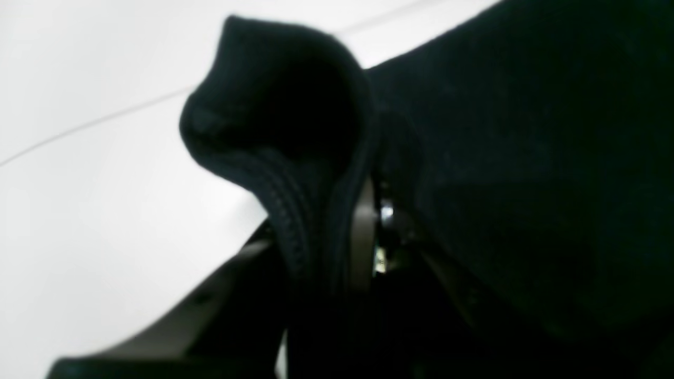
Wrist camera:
Report the depth value at the spot at [227, 249]. Use cm. Roughly is fine.

15 cm.

How far is the spot at [119, 109] from me, looking through this camera, in cm? Roughly is fine.

16 cm.

The spot at [92, 48] is how far from the camera, in cm? Roughly is fine.

16 cm.

I'd like the distance from the camera to the spot at [166, 190]. Use cm. Roughly is fine.

16 cm.

Tell me the distance from the viewpoint to the spot at [73, 305]. Use cm. Roughly is fine.

17 cm.

How far do you reckon the spot at [73, 305] is from the spot at [227, 249], in cm? Roughly is fine.

12 cm.

